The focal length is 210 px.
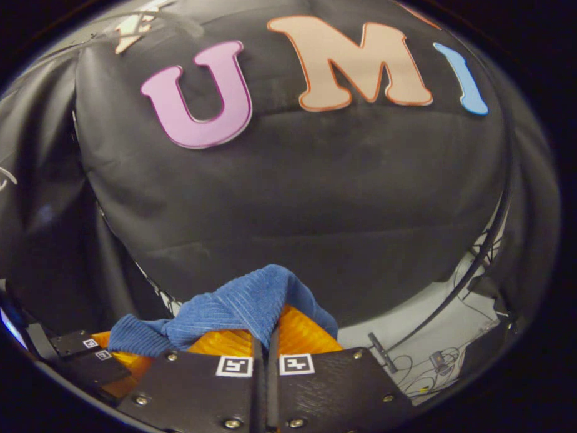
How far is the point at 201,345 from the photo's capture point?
2.88 inches

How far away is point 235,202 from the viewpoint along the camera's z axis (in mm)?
476

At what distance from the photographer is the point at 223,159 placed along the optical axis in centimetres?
42.7

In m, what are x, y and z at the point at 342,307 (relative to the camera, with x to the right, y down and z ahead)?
(0.229, 0.412, 0.711)

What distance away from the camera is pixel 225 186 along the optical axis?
1.499ft

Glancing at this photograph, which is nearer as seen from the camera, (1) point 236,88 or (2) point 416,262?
(1) point 236,88

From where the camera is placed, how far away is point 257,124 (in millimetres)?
387

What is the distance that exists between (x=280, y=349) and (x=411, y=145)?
0.500 meters

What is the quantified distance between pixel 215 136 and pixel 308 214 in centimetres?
30.1

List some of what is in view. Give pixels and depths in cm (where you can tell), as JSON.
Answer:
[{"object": "cloth", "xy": [237, 302], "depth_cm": 10.3}, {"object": "thin dark frame tube", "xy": [462, 283]}]

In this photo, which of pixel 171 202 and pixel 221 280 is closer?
pixel 171 202

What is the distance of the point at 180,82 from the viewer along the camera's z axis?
0.319 meters

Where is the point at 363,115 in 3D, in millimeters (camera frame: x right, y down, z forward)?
(170, -246, 361)

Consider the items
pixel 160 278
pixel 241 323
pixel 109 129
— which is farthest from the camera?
pixel 160 278

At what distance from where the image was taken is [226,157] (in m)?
0.424

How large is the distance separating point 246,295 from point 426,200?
20.90 inches

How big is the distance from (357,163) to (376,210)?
0.468ft

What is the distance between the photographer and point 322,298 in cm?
66.2
